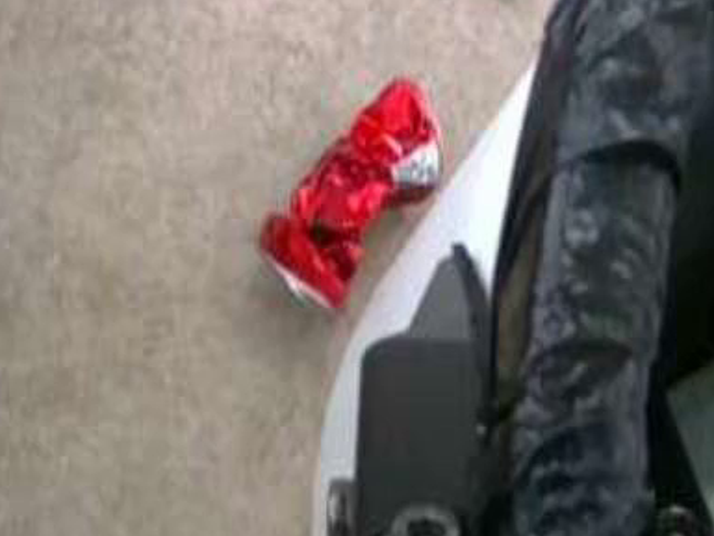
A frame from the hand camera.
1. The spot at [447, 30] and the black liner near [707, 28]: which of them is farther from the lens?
the spot at [447, 30]
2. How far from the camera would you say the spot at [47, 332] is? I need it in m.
0.471 m
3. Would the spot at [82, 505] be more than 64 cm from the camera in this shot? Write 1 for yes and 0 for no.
0
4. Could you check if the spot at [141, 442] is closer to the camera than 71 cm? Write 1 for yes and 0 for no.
1
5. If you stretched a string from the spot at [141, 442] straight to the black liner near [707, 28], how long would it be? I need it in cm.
39.0 cm
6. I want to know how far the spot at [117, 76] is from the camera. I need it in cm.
54.2 cm
